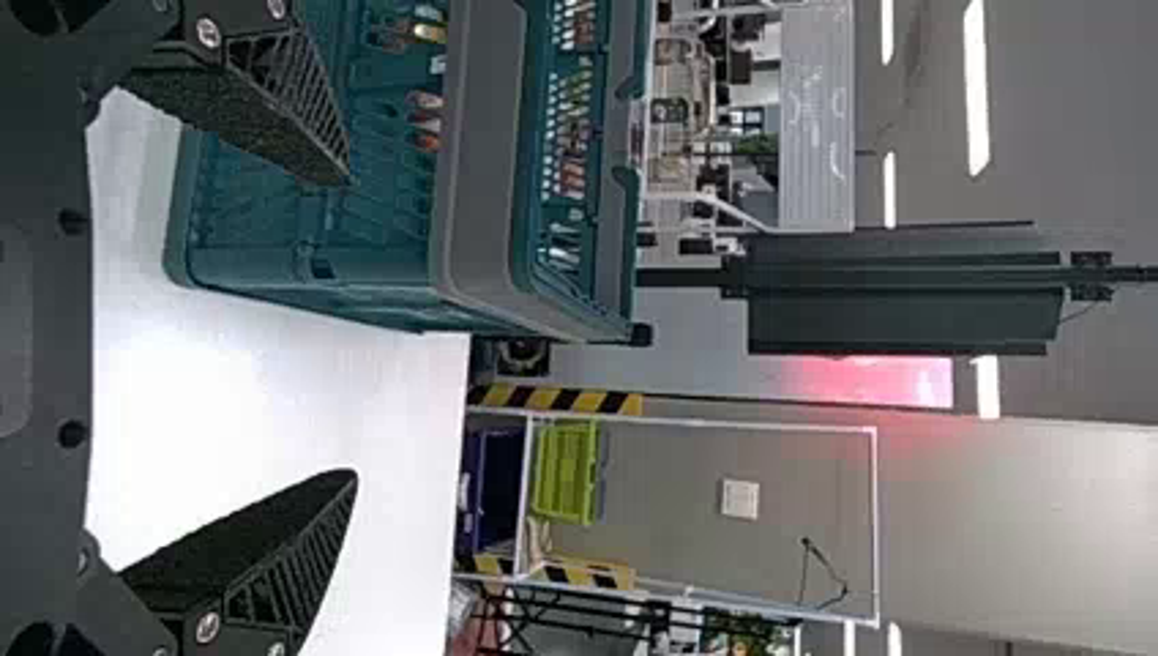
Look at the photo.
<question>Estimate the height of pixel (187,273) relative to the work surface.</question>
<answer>Approximately 17 millimeters.</answer>
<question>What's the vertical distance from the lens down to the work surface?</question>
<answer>Approximately 347 millimeters.</answer>
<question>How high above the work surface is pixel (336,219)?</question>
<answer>Approximately 115 millimeters.</answer>
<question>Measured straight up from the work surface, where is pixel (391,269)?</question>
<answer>Approximately 158 millimeters.</answer>
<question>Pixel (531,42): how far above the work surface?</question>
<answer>Approximately 233 millimeters.</answer>
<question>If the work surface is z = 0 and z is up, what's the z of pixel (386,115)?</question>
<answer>Approximately 140 millimeters.</answer>
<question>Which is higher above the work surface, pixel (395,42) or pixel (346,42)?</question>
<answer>Pixel (395,42).</answer>
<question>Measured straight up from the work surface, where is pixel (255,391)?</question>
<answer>Approximately 0 millimeters.</answer>
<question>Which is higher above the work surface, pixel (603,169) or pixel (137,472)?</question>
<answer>Pixel (603,169).</answer>
